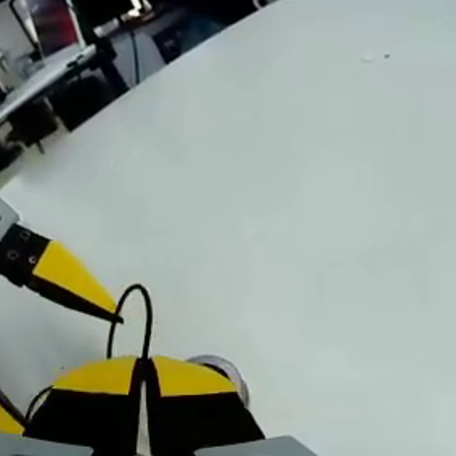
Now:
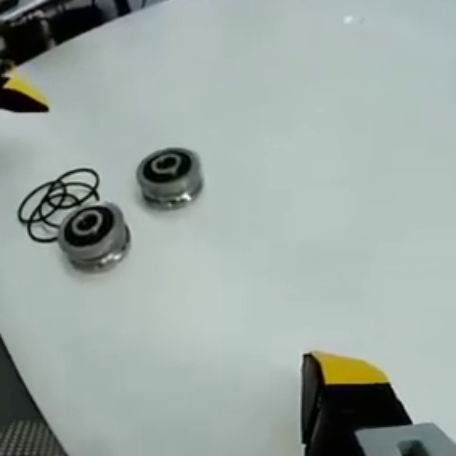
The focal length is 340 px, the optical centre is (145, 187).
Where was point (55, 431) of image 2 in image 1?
out of view
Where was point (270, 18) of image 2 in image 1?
[281, 77]
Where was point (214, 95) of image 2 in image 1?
[238, 222]
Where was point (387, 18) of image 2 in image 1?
[408, 43]
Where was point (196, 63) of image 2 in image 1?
[208, 167]
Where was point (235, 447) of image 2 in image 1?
out of view
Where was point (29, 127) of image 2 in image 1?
hidden
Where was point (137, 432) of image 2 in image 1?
out of view
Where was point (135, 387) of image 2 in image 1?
out of view
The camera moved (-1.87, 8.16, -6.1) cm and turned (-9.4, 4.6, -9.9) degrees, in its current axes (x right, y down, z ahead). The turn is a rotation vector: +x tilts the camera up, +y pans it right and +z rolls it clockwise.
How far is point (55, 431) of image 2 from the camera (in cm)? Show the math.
Same point in image 1: out of view, so can't triangulate
Depth by eye ≈ 12.5 cm
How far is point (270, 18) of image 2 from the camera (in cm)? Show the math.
Same point in image 1: (281, 77)
Lens distortion: too large to triangulate
Depth by eye ≈ 45.0 cm
